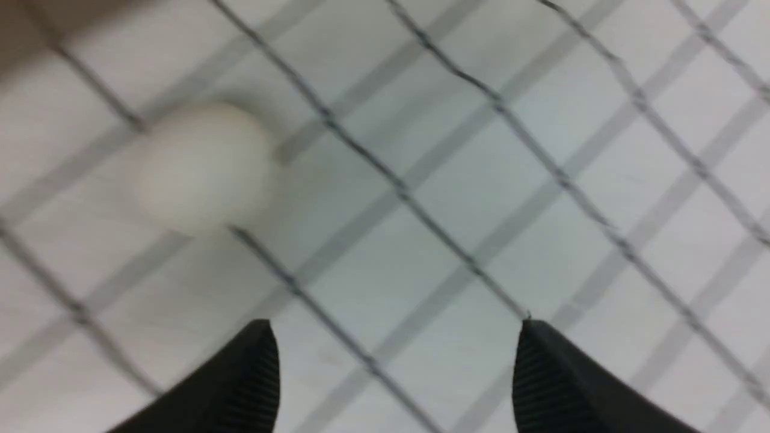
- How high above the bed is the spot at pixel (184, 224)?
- 0.027 m
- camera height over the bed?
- 0.179 m
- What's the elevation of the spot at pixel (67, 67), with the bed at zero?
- 0.000 m
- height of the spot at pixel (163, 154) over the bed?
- 0.032 m
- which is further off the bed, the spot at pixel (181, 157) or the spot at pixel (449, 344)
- The spot at pixel (181, 157)
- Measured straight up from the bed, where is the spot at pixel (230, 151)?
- 0.029 m
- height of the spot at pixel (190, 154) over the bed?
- 0.032 m
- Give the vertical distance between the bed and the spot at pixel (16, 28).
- 0.016 m
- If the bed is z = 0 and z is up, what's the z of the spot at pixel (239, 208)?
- 0.025 m
